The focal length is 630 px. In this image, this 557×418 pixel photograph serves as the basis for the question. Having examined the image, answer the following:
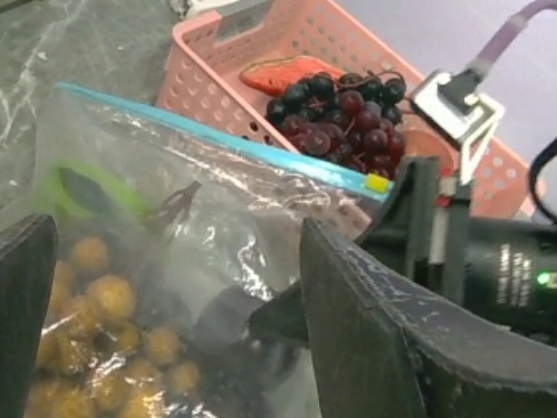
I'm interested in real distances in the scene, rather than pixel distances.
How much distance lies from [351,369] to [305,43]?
569 mm

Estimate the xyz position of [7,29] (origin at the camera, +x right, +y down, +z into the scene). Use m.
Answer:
(-0.233, -0.154, 0.504)

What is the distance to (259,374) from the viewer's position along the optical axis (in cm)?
34.4

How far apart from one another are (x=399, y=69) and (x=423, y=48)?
0.480ft

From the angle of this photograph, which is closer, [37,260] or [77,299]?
[37,260]

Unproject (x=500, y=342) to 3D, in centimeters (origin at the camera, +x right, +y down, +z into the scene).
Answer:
(2.7, 1.6, 8.2)

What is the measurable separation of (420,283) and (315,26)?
39.0 cm

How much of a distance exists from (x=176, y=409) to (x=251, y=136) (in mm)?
212

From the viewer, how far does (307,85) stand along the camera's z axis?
51.1 centimetres

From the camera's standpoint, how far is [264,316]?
326 mm

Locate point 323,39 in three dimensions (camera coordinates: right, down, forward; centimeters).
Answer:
(4.4, -17.2, 62.9)

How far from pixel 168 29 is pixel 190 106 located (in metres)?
0.152

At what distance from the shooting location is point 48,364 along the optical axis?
0.305 metres

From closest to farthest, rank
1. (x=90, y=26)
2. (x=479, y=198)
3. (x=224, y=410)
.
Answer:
(x=224, y=410) → (x=90, y=26) → (x=479, y=198)

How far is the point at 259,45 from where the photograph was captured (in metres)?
0.608

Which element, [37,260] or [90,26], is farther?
[90,26]

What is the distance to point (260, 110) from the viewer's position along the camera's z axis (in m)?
0.590

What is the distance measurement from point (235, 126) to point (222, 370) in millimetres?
199

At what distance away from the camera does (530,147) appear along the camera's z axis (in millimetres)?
701

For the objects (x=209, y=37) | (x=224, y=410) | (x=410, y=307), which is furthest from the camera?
(x=209, y=37)

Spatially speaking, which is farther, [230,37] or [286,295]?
[230,37]

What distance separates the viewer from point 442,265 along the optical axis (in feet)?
1.020

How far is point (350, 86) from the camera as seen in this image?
0.511 metres
